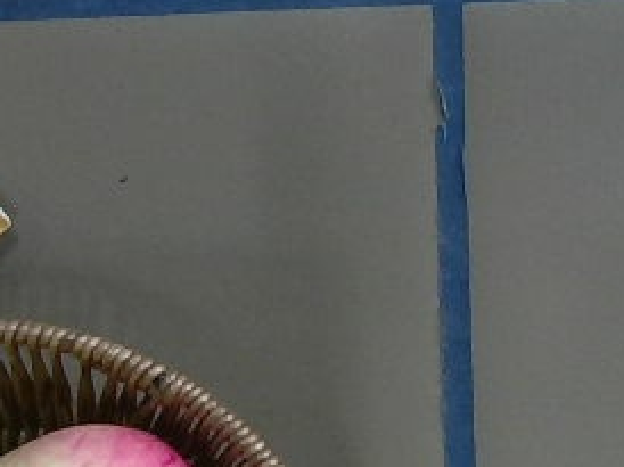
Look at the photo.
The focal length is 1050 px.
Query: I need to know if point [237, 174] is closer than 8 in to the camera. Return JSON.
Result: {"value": false}
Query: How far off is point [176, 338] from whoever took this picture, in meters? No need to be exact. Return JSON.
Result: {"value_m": 0.36}
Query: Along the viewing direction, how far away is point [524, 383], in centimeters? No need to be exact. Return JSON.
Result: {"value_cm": 34}
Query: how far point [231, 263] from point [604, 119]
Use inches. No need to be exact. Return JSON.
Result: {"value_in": 5}
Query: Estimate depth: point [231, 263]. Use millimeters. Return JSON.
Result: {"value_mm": 356}
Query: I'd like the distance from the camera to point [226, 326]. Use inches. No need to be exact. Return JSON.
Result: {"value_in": 14}
